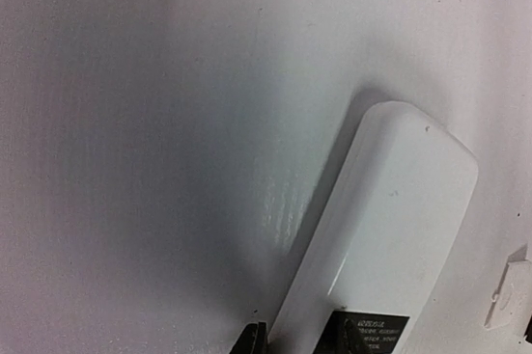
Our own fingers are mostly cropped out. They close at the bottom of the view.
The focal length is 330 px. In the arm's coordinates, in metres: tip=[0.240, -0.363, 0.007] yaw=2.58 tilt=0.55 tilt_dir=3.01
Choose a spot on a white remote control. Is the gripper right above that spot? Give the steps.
White remote control: pixel (386, 222)
Spot straight below the gripper: (299, 338)
Offset right in the image: about 0.025 m
Offset up in the image: about 0.037 m
Image right, in the arm's axes = (cos(yaw), sin(yaw)) = (cos(2.58), sin(2.58)) = (-0.846, 0.533)
Image up, in the arm's axes = (-sin(yaw), cos(yaw)) = (-0.533, -0.846)
Move = offset right * image right + offset up * image up = 0.025 * (-0.846, 0.533) + 0.037 * (-0.533, -0.846) = (-0.041, -0.018) m
Goal = tip + move = (0.240, -0.363) + (-0.041, -0.018) = (0.199, -0.381) m
Distance to move = sqrt((-0.041)^2 + (-0.018)^2) = 0.045 m
Lined up (within 0.02 m)? 0.045 >= 0.02, so no
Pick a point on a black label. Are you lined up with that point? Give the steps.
Black label: pixel (375, 334)
Spot straight below the gripper: (299, 338)
Offset right in the image: about 0.026 m
Offset up in the image: about -0.005 m
Image right, in the arm's axes = (cos(yaw), sin(yaw)) = (cos(2.58), sin(2.58)) = (-0.846, 0.533)
Image up, in the arm's axes = (-sin(yaw), cos(yaw)) = (-0.533, -0.846)
Move = offset right * image right + offset up * image up = 0.026 * (-0.846, 0.533) + (-0.005) * (-0.533, -0.846) = (-0.019, 0.018) m
Goal = tip + move = (0.240, -0.363) + (-0.019, 0.018) = (0.221, -0.345) m
Distance to move = sqrt((-0.019)^2 + 0.018^2) = 0.026 m
Lined up (within 0.02 m)? 0.026 >= 0.02, so no
